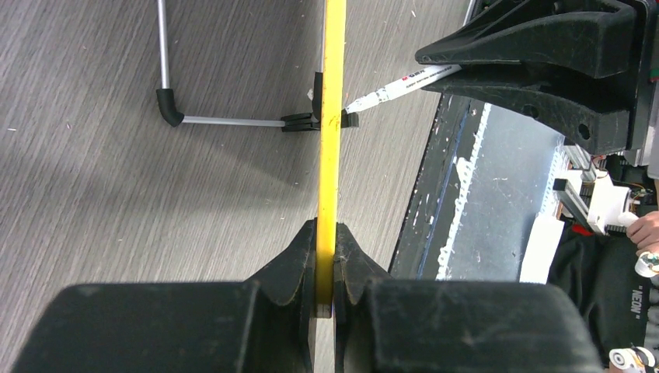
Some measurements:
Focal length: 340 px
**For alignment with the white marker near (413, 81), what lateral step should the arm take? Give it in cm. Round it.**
5 centimetres right

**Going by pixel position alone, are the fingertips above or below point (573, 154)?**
below

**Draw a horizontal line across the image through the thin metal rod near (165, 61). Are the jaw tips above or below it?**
below

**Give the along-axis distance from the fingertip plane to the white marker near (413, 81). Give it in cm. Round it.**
about 10 centimetres

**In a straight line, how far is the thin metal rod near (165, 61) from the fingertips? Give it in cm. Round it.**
about 17 centimetres

